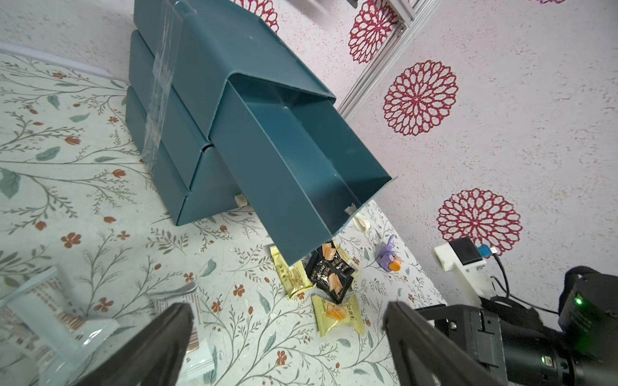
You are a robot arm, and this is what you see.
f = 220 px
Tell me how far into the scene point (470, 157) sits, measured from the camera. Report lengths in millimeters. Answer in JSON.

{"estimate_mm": 577}

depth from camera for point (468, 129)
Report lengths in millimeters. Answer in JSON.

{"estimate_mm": 577}

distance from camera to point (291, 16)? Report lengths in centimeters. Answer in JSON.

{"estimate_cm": 51.9}

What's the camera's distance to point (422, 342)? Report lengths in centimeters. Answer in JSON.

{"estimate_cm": 7.4}

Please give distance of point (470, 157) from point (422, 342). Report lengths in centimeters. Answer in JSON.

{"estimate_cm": 67.5}

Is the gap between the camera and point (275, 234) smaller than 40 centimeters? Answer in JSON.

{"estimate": true}

